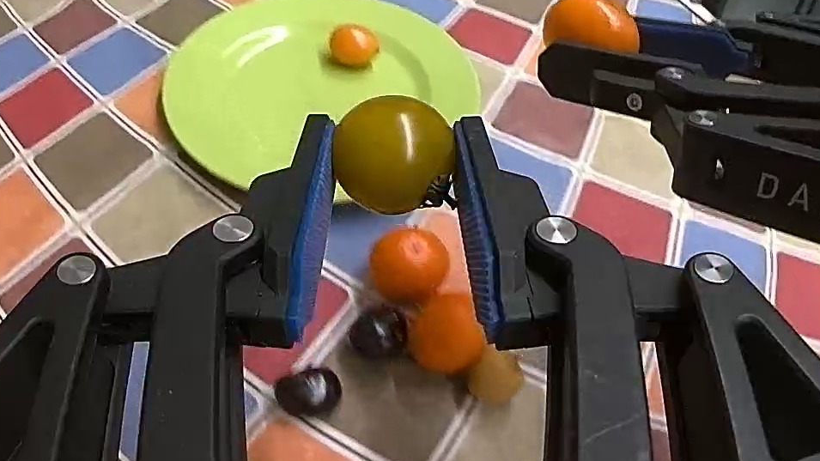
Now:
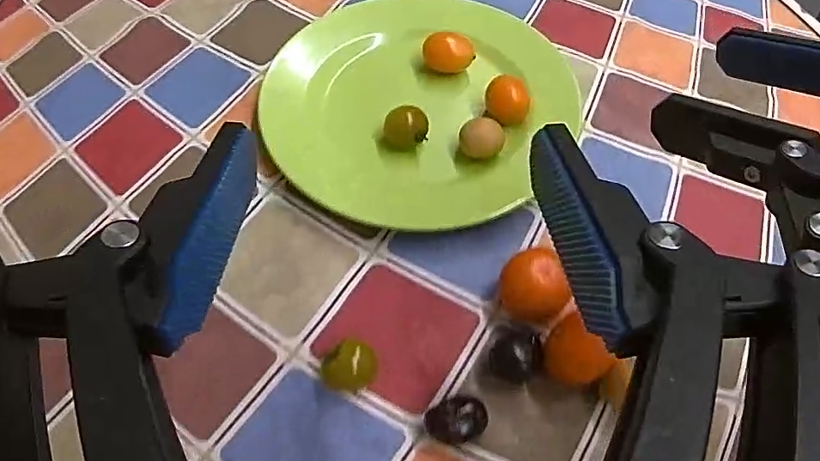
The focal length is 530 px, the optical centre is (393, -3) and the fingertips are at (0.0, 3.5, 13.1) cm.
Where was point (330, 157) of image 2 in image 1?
[224, 131]
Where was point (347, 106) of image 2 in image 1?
[248, 87]
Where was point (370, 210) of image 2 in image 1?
[254, 182]
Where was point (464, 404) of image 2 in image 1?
[316, 377]
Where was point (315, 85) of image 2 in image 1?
[221, 66]
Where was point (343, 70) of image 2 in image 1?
[251, 56]
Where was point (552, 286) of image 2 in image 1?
[422, 267]
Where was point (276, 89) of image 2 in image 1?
[182, 67]
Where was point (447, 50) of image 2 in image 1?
[353, 41]
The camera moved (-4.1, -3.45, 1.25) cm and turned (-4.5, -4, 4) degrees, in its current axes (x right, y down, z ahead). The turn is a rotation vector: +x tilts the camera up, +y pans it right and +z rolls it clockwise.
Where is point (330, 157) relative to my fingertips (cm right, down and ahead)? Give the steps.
In image 1: (224, 131)
Lens distortion: small
Without the rotation = (224, 131) rotated by (4.5, 4, -4) degrees = (274, 95)
Parallax in y = 95 − 157 = -62 px
Pixels from centre = 95 − (-3) = 98 px
Depth = (focal length × move down − pixels from centre × move ahead) / parallax = (530 × (-3.45) − 98 × 1.25) / (-62) = (-1828.5 − 122.5) / (-62) = -1951 / (-62) = 31.5 cm
Right of the camera ≈ -3.9 cm
Down from the camera ≈ 9.9 cm
From the fingertips = (right, down, depth) − fingertips = (-3.9, 9.9, 31.5) − (0.0, 3.5, 13.1) = (-3.9, 6.4, 18.4) cm
Is that point where the fingertips would close? no
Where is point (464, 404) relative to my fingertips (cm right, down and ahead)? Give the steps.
In image 1: (316, 377)
Lens distortion: too large to triangulate
Estimated depth ≈ 18.4 cm
Right of the camera ≈ 3.2 cm
Down from the camera ≈ 18.3 cm
From the fingertips = (right, down, depth) − fingertips = (3.2, 18.3, 18.4) − (0.0, 3.5, 13.1) = (3.2, 14.8, 5.3) cm
Is that point where the fingertips would close? no
